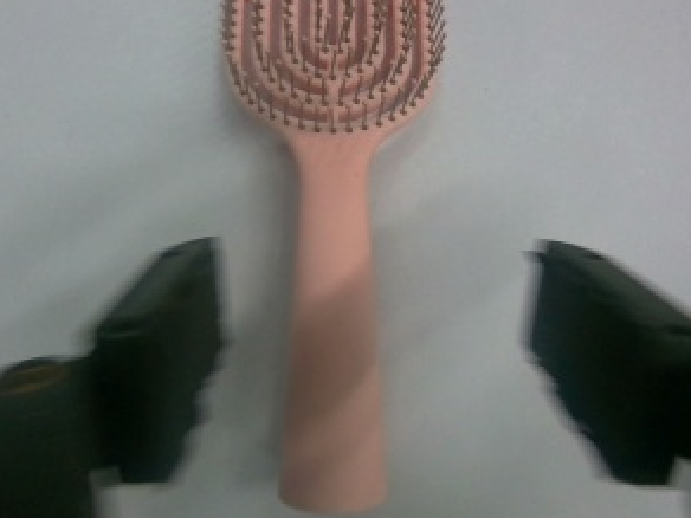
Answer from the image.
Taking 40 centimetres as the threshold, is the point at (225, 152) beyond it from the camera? No.
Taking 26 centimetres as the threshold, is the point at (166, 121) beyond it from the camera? No.
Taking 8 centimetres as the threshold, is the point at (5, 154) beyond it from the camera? Yes.
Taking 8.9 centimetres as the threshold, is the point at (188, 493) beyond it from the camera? Yes.
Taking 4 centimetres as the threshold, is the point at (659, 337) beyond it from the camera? Yes.
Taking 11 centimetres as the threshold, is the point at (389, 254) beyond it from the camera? Yes.
